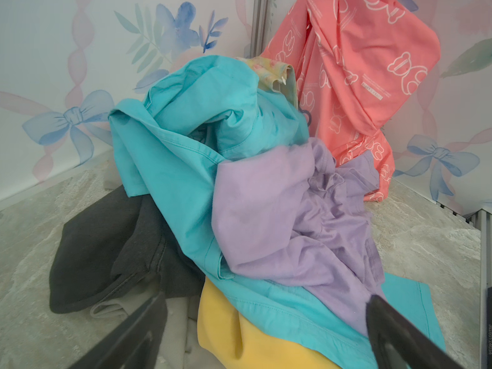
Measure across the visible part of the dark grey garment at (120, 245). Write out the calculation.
Actual span: about 12.9 cm
Opposite edges: (113, 191), (127, 292)
Span in pixels = sqrt((127 - 113)^2 + (292 - 191)^2) = 102 px
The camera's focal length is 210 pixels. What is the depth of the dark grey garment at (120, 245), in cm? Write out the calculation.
Depth = focal length * actual span / span in pixels = 210 * 12.9 / 102 = 26.6 cm
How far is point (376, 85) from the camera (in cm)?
36.5
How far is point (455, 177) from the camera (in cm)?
51.7
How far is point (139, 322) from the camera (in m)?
0.072
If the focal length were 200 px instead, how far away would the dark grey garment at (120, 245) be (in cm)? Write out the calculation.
Depth = focal length * actual span / span in pixels = 200 * 12.9 / 102 = 25.3 cm
